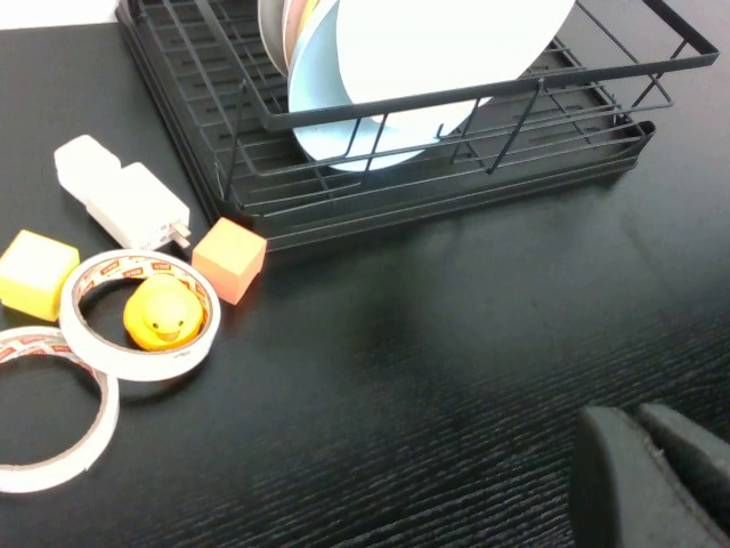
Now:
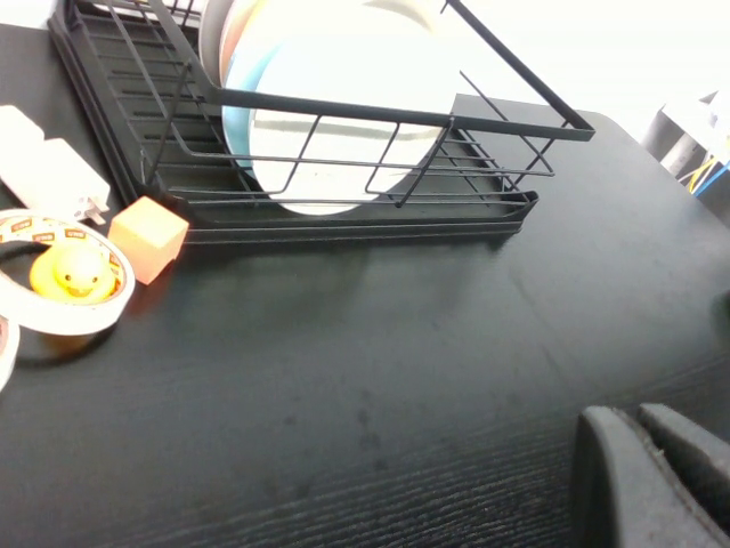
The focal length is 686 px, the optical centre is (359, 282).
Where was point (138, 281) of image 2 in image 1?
[226, 304]
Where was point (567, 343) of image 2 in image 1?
[688, 300]
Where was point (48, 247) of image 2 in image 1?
[138, 281]
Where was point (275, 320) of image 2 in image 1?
[362, 324]
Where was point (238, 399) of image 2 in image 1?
[330, 418]
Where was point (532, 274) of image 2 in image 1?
[648, 219]
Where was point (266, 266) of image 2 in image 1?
[351, 262]
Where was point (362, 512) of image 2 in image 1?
[458, 528]
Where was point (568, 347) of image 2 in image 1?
[689, 305]
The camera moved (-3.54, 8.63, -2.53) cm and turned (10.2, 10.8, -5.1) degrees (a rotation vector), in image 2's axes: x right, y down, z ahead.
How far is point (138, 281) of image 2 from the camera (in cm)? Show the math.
Match in image 1: (226, 304)
Lens distortion: small
Without the rotation = (226, 304) rotated by (-10.2, -10.8, 5.1) degrees = (73, 414)
Parallax in y = 414 − 281 = 133 px
Pixels from centre = 414 − 282 = 132 px
Depth = (focal length × move down − pixels from centre × move ahead) ÷ parallax = (686 × 8.63 − 132 × (-2.53)) ÷ 133 = (5920.18 − (-333.96)) ÷ 133 = 6254.14 ÷ 133 = 47.0 cm
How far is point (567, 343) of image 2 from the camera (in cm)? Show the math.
Match in image 1: (688, 300)
Lens distortion: small
Without the rotation = (688, 300) rotated by (-10.2, -10.8, 5.1) degrees = (538, 441)
Parallax in y = 441 − 343 = 98 px
Pixels from centre = 441 − 282 = 159 px
Depth = (focal length × move down − pixels from centre × move ahead) ÷ parallax = (686 × 8.63 − 159 × (-2.53)) ÷ 98 = (5920.18 − (-402.27)) ÷ 98 = 6322.45 ÷ 98 = 64.5 cm
